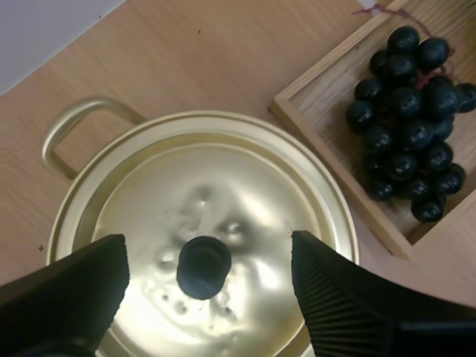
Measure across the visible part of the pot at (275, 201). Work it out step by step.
Actual size ≈ 16.8 cm
Opposite edges: (53, 227), (353, 227)
Size in pixels = 353 - 53 = 300 px
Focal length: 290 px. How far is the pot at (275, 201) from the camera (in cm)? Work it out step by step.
Depth = focal length · actual size / size in pixels = 290 · 16.8 / 300 = 16.2 cm
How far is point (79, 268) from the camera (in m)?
0.086
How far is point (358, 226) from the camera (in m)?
0.240
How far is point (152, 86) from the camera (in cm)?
24.0
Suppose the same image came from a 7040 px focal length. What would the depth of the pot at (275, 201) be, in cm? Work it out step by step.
Depth = focal length · actual size / size in pixels = 7040 · 16.8 / 300 = 394.2 cm
